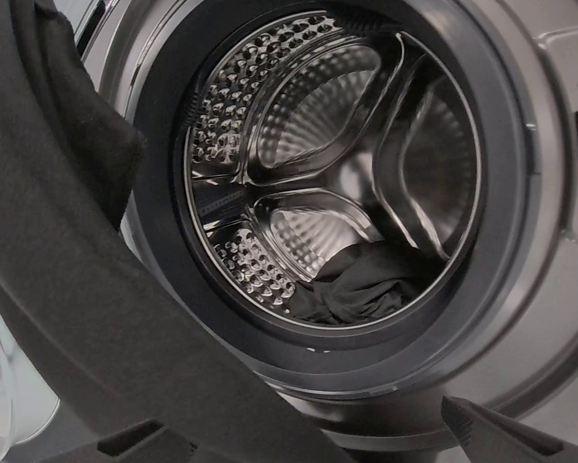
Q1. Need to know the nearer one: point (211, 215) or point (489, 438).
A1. point (489, 438)

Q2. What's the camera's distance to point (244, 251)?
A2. about 0.489 m

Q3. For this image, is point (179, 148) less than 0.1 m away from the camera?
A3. no

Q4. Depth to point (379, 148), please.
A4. about 0.349 m

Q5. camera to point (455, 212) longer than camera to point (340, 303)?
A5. yes

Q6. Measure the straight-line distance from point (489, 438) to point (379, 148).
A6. about 0.371 m

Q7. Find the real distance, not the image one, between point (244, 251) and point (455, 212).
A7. about 0.390 m

